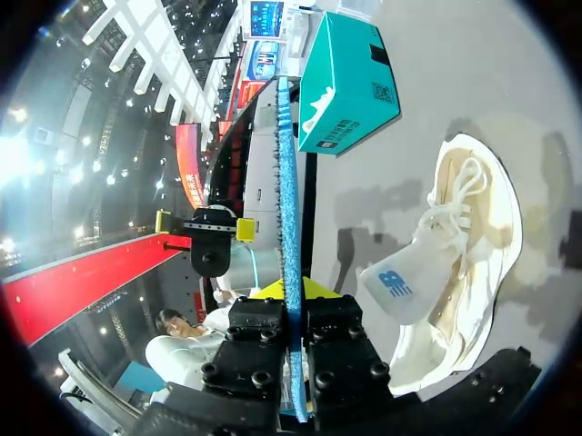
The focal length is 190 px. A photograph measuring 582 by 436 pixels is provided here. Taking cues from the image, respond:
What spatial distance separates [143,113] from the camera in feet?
12.368

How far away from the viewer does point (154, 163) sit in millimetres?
4679

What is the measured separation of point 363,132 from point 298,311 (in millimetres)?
438

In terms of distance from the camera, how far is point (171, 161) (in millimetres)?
5382

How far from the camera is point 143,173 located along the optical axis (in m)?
4.297

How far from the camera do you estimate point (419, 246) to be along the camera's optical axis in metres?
0.130

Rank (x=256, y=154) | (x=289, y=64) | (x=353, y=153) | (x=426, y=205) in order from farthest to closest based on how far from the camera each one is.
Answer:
(x=289, y=64), (x=256, y=154), (x=353, y=153), (x=426, y=205)

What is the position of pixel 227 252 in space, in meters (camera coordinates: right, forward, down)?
(-0.102, 0.275, 0.065)

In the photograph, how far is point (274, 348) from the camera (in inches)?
2.36

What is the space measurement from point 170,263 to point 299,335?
277.72 inches

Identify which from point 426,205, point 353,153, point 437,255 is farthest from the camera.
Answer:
point 353,153

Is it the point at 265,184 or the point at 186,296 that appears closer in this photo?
the point at 265,184

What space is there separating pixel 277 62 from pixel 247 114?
5005 mm

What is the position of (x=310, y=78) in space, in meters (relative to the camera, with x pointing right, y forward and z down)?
(0.056, 0.585, -0.476)

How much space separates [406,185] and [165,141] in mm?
6793

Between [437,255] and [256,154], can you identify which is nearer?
[437,255]

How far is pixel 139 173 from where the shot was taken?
414.9cm

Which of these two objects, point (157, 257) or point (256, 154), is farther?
point (157, 257)

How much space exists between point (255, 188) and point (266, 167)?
31.3cm

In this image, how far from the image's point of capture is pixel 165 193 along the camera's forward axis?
534.4cm

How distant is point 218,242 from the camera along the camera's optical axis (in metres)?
0.274

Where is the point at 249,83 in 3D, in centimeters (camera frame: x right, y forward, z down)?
(-167.7, 587.8, -465.1)

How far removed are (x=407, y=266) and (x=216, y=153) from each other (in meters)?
2.768
